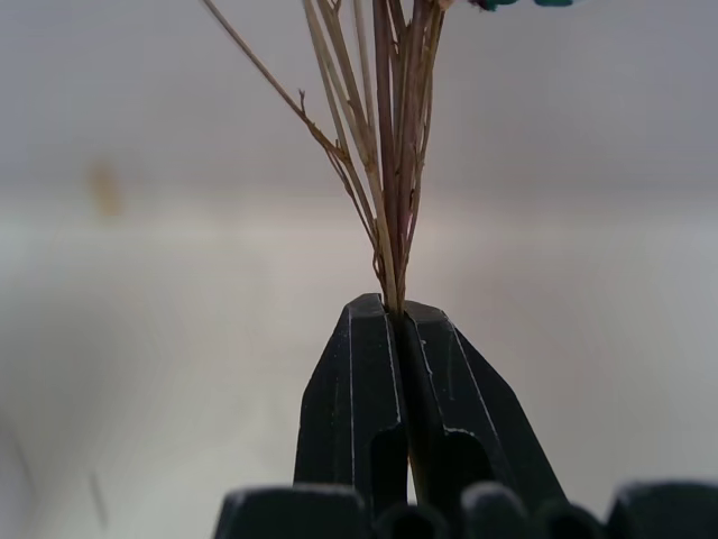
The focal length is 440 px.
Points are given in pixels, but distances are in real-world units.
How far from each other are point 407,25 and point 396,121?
0.058 ft

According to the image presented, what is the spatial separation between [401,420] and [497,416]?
14 mm

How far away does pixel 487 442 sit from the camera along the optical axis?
0.06 metres

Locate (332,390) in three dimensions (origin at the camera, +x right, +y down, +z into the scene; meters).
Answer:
(-0.003, 0.018, 0.067)

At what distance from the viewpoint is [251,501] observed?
0.05m

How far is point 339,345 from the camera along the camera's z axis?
7.5cm

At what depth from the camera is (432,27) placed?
8.3cm

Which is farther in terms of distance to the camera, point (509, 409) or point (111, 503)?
point (111, 503)

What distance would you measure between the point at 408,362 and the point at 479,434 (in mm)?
17

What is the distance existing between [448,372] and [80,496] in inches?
6.63

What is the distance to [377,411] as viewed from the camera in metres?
0.06

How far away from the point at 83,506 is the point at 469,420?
0.559ft

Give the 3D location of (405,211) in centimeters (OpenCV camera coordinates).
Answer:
(1.0, -1.1, 8.7)

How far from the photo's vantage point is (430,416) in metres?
0.06

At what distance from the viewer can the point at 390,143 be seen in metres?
0.09

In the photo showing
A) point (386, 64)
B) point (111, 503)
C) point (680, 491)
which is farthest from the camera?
point (111, 503)

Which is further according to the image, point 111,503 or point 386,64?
point 111,503

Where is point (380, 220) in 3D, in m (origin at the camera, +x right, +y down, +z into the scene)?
(0.005, -0.010, 0.087)

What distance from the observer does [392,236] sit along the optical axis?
0.285 feet

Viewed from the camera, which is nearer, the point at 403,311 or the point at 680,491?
the point at 680,491

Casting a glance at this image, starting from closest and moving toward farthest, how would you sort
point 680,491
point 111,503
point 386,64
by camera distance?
point 680,491 < point 386,64 < point 111,503

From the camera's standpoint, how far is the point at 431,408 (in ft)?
0.21
